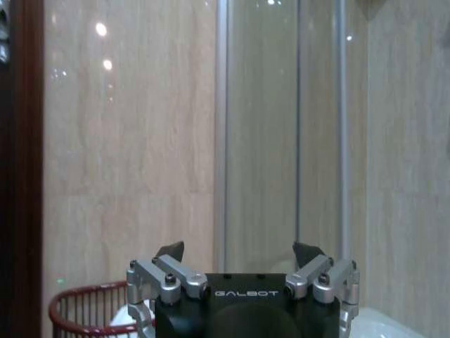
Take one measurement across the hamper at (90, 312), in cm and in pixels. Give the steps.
Actual span ≈ 18.1 cm
Edge pixels: (50, 319), (119, 308)
Span in pixels = √((119 - 50)² + (319 - 308)²) = 70 px
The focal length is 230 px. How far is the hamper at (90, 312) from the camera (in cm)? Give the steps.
Depth = focal length × actual span / span in pixels = 230 × 18.1 / 70 = 59.5 cm
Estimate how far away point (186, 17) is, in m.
0.74
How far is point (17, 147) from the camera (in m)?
0.56
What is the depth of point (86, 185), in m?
0.62
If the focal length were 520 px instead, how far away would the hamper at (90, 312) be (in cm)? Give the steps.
Depth = focal length × actual span / span in pixels = 520 × 18.1 / 70 = 134.5 cm
